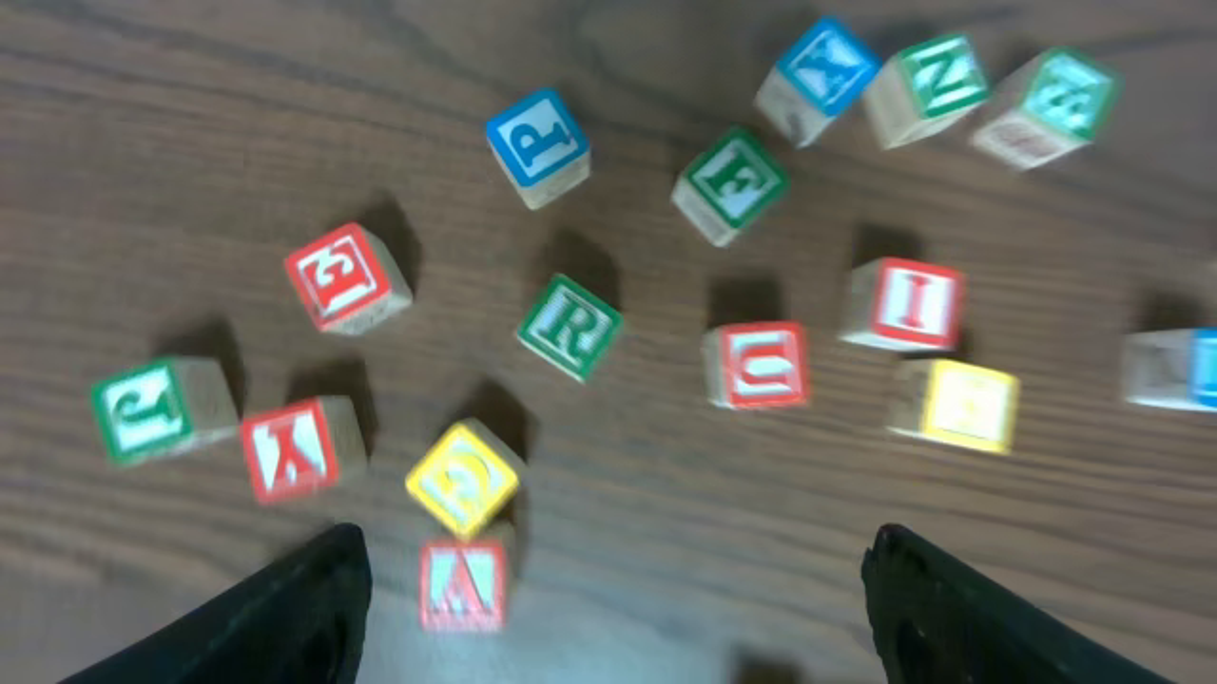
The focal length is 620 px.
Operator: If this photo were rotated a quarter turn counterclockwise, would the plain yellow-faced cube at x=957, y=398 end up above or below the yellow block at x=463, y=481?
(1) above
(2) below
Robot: (1)
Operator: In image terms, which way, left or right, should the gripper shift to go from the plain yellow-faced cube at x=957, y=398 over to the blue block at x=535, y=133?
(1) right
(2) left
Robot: (2)
